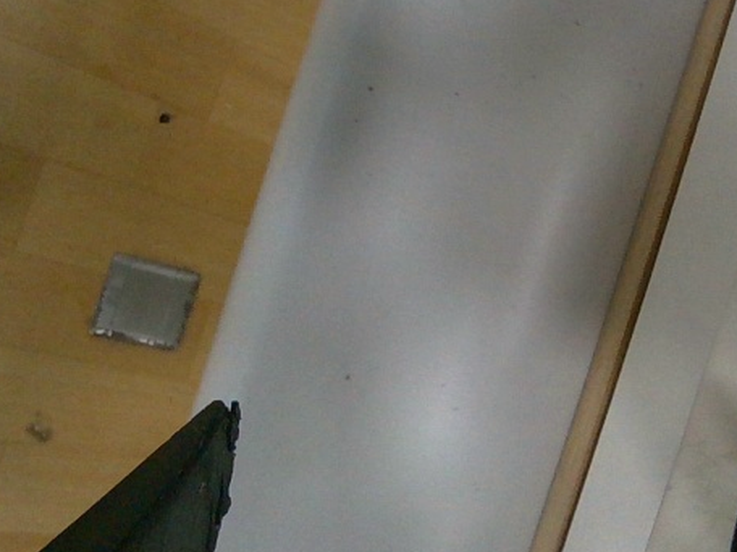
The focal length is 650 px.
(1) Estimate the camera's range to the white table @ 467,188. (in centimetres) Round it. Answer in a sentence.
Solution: Measured from the camera, the white table @ 467,188 is 23 centimetres away.
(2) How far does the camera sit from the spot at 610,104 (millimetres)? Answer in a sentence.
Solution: In camera coordinates, the spot at 610,104 has a depth of 251 millimetres.
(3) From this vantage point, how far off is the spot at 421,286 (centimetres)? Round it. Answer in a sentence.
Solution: Measured from the camera, the spot at 421,286 is 23 centimetres away.
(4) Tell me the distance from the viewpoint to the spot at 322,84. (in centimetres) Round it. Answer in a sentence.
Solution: Along the camera's viewing axis, the spot at 322,84 is 20 centimetres out.
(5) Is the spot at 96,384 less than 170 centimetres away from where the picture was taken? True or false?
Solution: true
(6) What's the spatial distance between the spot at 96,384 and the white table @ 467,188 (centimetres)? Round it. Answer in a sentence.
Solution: The white table @ 467,188 lies at a distance from the spot at 96,384 of about 82 centimetres.
